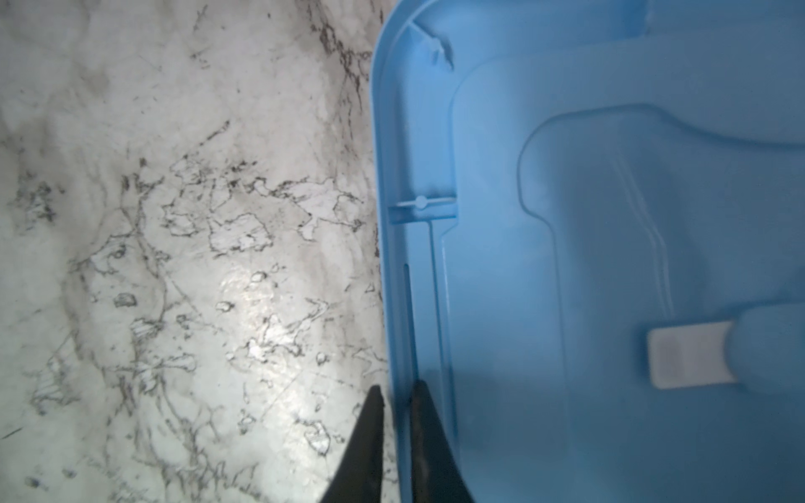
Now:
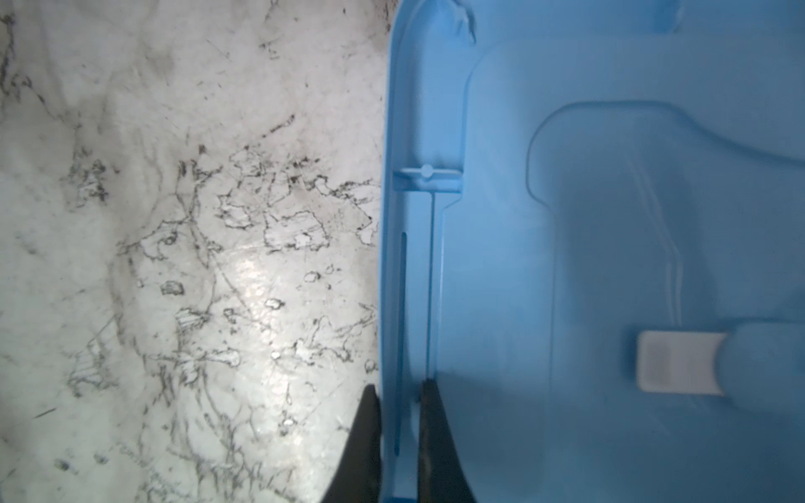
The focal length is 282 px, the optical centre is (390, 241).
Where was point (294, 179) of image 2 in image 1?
[234, 183]
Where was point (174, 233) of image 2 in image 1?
[122, 246]
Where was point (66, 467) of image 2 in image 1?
[36, 484]
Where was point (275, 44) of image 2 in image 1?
[205, 53]
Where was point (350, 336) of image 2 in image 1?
[300, 331]
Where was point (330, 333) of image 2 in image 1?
[280, 330]
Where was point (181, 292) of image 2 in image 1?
[134, 303]
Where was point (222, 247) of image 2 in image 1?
[169, 255]
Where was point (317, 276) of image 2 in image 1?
[263, 275]
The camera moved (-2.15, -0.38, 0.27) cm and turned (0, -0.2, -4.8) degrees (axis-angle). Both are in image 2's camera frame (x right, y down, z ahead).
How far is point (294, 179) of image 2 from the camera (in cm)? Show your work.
Same point in image 1: (234, 183)
Lens distortion: small
Corrected for the turn = (234, 183) rotated by (0, 0.2, 4.8) degrees = (241, 170)
Disparity in x = 241 − 294 = -53 px
Pixels from centre = 241 − 390 = -149 px
Depth = (focal length × move right − pixels from centre × move ahead) / disparity = (282 × (-2.15) − (-149) × 0.27) / (-53) = (-606.3 − (-40.23)) / (-53) = -566.07 / (-53) = 10.7 cm
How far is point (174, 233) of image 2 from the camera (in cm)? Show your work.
Same point in image 1: (122, 246)
Lens distortion: small
Corrected for the turn = (122, 246) rotated by (0, 0.2, 4.8) degrees = (124, 224)
Disparity in x = 124 − 174 = -50 px
Pixels from centre = 124 − 390 = -266 px
Depth = (focal length × move right − pixels from centre × move ahead) / disparity = (282 × (-2.15) − (-266) × 0.27) / (-50) = (-606.3 − (-71.82)) / (-50) = -534.48 / (-50) = 10.7 cm
